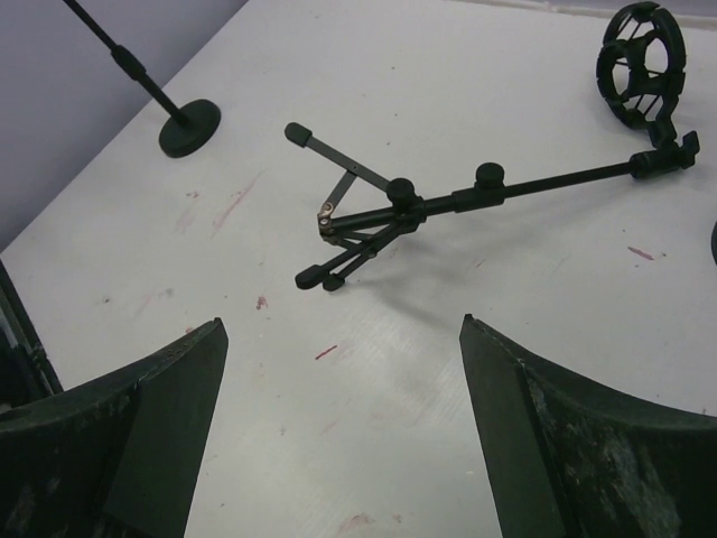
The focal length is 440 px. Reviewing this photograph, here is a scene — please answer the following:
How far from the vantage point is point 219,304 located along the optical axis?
0.492m

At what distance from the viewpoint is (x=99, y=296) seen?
22.94 inches

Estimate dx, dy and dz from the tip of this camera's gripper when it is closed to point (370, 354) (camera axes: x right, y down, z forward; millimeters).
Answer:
(14, 55, 243)

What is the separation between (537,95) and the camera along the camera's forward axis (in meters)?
0.458

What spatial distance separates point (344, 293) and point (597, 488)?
1.224 feet

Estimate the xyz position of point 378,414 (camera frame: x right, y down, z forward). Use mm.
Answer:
(14, 118, 364)

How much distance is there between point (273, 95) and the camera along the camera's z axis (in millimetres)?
647

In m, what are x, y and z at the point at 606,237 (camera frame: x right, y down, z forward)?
(0.202, -0.028, 0.360)

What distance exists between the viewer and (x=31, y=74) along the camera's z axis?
2.312ft

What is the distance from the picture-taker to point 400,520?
1.050 feet

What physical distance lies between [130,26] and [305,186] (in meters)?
0.536

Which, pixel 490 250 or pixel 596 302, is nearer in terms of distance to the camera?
pixel 596 302

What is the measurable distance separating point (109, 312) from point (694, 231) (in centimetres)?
62.8

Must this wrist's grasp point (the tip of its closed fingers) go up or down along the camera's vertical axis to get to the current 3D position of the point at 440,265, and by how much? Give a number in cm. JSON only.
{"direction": "up", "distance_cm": 2.5}

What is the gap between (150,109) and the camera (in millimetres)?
784

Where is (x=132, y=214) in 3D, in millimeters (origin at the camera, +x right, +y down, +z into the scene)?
(-337, -83, 644)

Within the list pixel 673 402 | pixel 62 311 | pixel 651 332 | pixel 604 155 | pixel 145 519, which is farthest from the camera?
pixel 62 311

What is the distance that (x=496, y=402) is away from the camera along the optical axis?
0.112m

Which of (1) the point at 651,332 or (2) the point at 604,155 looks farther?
(2) the point at 604,155

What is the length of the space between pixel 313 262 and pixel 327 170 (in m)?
0.125

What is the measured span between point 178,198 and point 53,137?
0.342m

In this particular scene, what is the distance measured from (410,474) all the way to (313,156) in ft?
1.249

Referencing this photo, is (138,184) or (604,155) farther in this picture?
(138,184)

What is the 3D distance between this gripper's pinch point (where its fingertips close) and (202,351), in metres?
0.046

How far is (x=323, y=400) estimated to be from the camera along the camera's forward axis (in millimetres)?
388

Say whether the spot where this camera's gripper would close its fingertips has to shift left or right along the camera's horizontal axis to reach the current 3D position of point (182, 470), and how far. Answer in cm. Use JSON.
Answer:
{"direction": "left", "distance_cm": 3.9}

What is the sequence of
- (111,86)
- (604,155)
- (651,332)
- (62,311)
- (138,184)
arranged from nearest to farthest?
(651,332)
(604,155)
(62,311)
(138,184)
(111,86)
